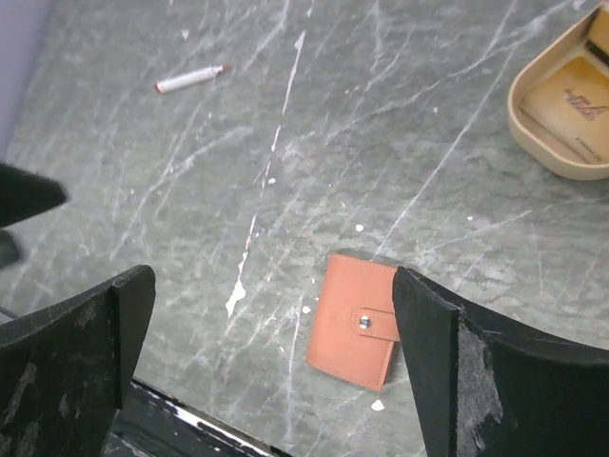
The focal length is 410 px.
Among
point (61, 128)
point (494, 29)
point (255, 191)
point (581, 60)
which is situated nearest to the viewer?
point (581, 60)

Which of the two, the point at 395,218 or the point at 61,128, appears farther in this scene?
the point at 61,128

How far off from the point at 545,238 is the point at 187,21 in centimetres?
50.1

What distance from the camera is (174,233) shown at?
489 millimetres

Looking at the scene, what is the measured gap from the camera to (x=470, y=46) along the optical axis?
390mm

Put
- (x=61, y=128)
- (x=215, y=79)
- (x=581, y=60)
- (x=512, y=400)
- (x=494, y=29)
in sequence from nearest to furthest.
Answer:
(x=512, y=400)
(x=581, y=60)
(x=494, y=29)
(x=215, y=79)
(x=61, y=128)

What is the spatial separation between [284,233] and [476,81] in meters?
0.233

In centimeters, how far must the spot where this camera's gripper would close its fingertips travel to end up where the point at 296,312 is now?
26.9

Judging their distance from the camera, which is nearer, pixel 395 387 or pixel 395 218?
pixel 395 387

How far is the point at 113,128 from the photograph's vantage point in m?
0.567

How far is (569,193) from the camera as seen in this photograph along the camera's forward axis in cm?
33.7

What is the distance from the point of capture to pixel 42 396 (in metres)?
0.081

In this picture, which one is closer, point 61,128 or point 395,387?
point 395,387

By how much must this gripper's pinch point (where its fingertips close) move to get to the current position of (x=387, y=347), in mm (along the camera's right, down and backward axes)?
(82, 82, -204)

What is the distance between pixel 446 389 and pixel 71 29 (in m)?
0.780

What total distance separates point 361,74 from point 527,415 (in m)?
0.410

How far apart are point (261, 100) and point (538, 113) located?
28.0cm

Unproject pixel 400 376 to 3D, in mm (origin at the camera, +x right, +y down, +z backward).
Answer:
(83, 129, -362)

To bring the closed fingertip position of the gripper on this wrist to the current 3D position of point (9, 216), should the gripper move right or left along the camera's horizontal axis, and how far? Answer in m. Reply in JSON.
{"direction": "left", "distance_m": 0.157}

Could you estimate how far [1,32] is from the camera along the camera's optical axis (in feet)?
2.114

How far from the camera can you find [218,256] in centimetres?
45.9

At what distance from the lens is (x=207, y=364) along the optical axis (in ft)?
1.441

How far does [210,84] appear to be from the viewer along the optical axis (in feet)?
1.674

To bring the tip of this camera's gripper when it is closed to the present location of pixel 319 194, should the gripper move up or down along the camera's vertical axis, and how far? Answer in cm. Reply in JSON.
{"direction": "up", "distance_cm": 5.3}

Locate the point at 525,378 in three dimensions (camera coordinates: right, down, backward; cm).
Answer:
(3.6, 2.4, -6.7)

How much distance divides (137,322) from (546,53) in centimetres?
35.0

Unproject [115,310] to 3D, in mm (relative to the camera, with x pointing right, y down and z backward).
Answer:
(-54, 24, -116)
